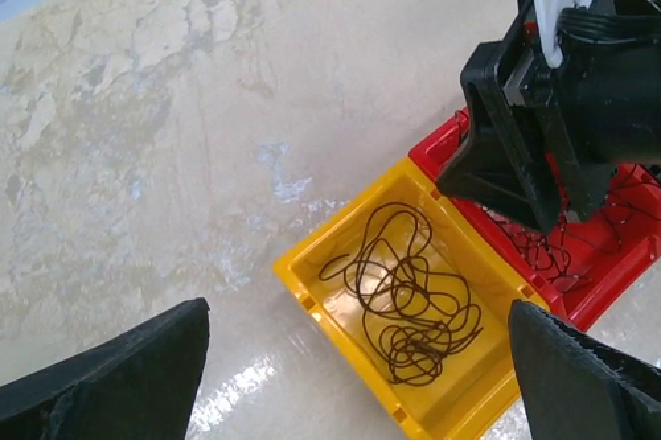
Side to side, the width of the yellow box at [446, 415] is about 0.120 meters.
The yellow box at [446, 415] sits 0.373 meters from the camera.
